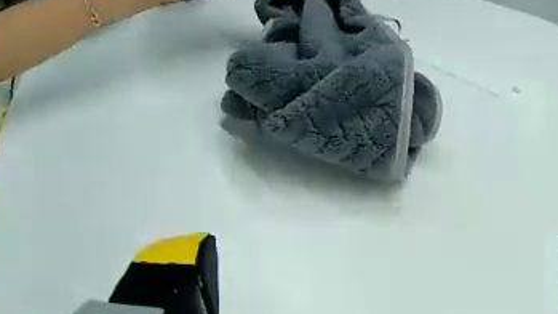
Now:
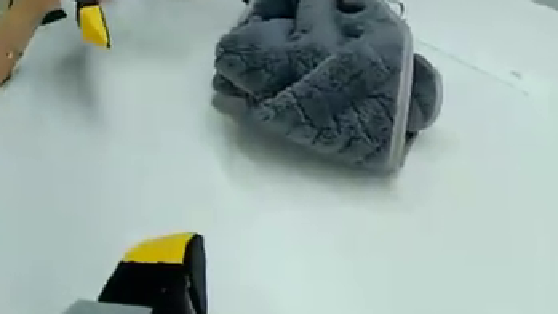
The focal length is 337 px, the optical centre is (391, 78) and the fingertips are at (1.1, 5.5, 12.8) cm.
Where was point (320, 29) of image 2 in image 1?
[324, 46]
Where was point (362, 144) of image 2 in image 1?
[368, 151]
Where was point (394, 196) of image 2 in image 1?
[396, 208]
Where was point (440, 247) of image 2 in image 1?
[440, 255]
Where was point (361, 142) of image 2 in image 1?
[367, 148]
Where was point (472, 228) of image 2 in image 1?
[471, 236]
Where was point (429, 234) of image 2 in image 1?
[429, 243]
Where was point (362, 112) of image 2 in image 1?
[367, 120]
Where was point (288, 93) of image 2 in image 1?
[297, 103]
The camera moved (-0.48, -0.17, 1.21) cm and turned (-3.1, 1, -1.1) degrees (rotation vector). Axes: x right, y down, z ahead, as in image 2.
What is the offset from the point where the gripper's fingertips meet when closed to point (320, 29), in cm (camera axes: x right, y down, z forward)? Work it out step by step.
Same point in image 1: (324, 46)
Lens distortion: small
Corrected for the turn = (324, 46) rotated by (3.1, -1, 1.1) degrees = (318, 26)
Parallax in y = 26 − 29 = -3 px, too small to triangulate
Depth ≈ 24.2 cm
Right of the camera = (x − centre x) × depth ÷ focal length = (320 − 391) × 24.2 ÷ 337 = -5.1 cm
Down from the camera = (y − centre y) × depth ÷ focal length = (29 − 78) × 24.2 ÷ 337 = -3.5 cm
Offset = (right, down, depth) − fingertips = (-5.1, -3.5, 24.2) − (1.1, 5.5, 12.8) = (-6.2, -9.0, 11.4) cm
Would closing now pinch that exact spot? no
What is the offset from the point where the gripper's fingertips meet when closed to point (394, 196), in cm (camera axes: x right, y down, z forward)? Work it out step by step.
Same point in image 1: (396, 208)
Lens distortion: too large to triangulate
Depth ≈ 21.3 cm
Right of the camera ≈ 0.2 cm
Down from the camera ≈ 7.8 cm
Offset = (right, down, depth) − fingertips = (0.2, 7.8, 21.3) − (1.1, 5.5, 12.8) = (-0.9, 2.3, 8.5) cm
Would closing now pinch that exact spot? no
